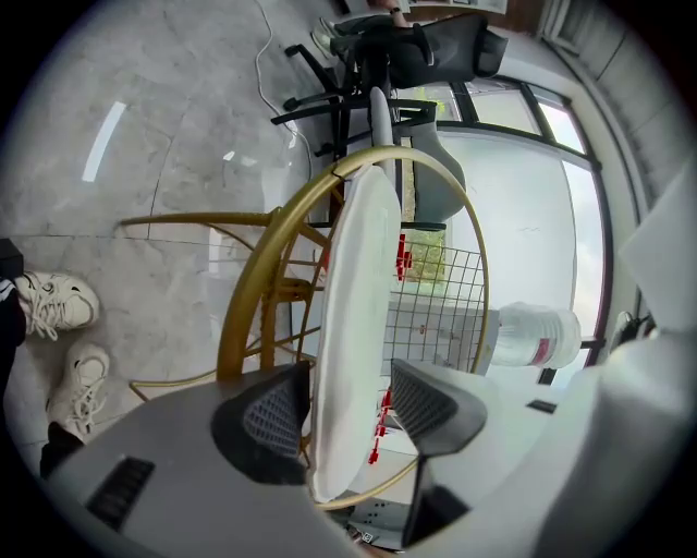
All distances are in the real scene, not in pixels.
Prompt: How much distance lies between the spot at 476,161 and the spot at 435,239, point to point?
Response: Somewhere around 72.0 centimeters.

Prompt: Which has the larger depth value, the spot at 435,239 or the spot at 407,311?
Response: That's the spot at 435,239.

Prompt: Report the depth value at the spot at 426,308.
Response: Maybe 46.6 centimeters.

Prompt: Compare the depth of the spot at 293,156 and the spot at 236,190; which is closer to the camera?
Response: The spot at 236,190, I think.

Prompt: Pick the farther one: the spot at 422,192 or the spot at 476,161.
Response: The spot at 476,161 is the farther one.

